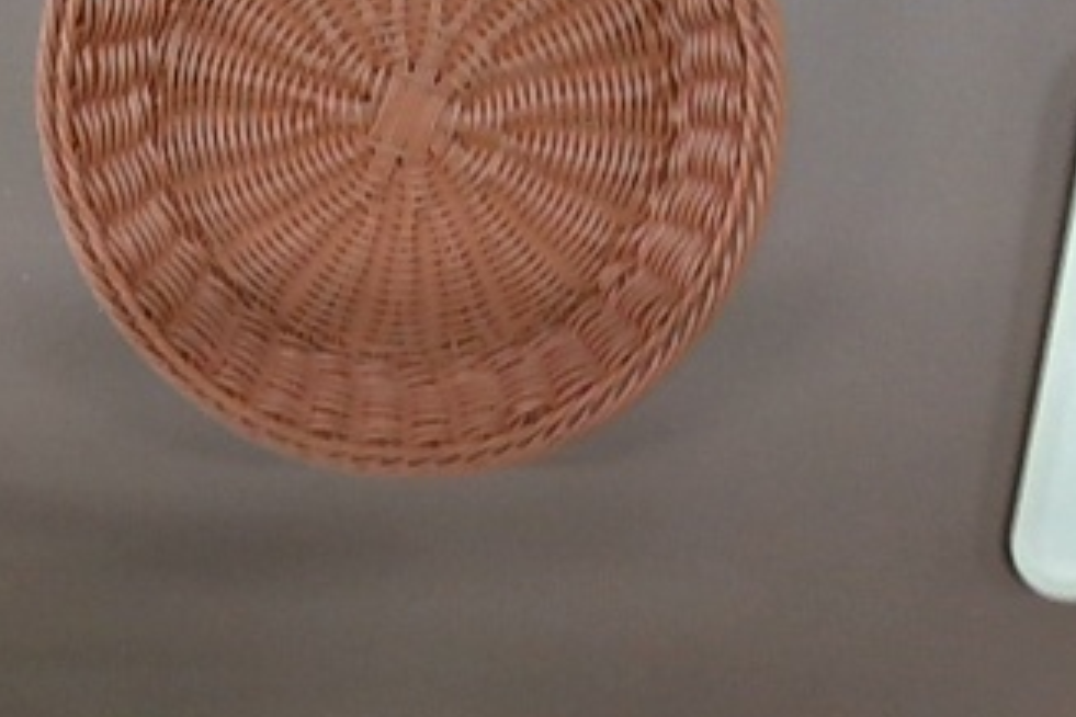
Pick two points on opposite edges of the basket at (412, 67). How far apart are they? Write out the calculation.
Actual size: about 28.9 cm
Edge pixels: (41, 106), (781, 106)
Size in the image = 781 - 41 = 740 px
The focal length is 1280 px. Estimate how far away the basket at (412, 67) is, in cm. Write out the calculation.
Distance from the camera = focal length * actual size / size in the image = 1280 * 28.9 / 740 = 50.0 cm
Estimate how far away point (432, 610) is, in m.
0.65
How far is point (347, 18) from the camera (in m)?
0.53
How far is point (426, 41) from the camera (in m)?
0.53
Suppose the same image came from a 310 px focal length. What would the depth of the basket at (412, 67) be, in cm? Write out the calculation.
Distance from the camera = focal length * actual size / size in the image = 310 * 28.9 / 740 = 12.1 cm
